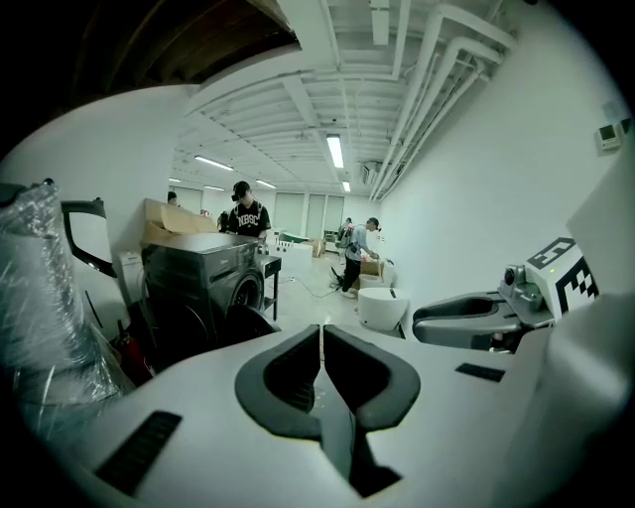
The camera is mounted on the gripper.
**Which of these two is further from the camera: the spot at pixel (262, 189), the machine at (203, 282)? Tell me briefly.**
The spot at pixel (262, 189) sits farther back.

**In this photo, does the spot at pixel (425, 191) lie less than 2.5 metres from the point the shot was taken from? Answer yes or no.**
yes

**I want the one farther from the camera, the spot at pixel (307, 283) or the spot at pixel (309, 273). Tell me briefly.**
I think the spot at pixel (309, 273).

**What distance separates the spot at pixel (208, 278) from the camera? Tell me briefly.**
Roughly 0.50 metres from the viewpoint.

**Give the depth of the spot at pixel (413, 277) relative to the camera. Tell me briefly.**
That's 1.83 metres.

**Could you check if the spot at pixel (215, 163) is closer to the camera than 5 metres? Answer yes or no.**
yes

**The spot at pixel (215, 163) is how far from the machine at (203, 282)? Tell me briefly.**
About 4.00 metres.

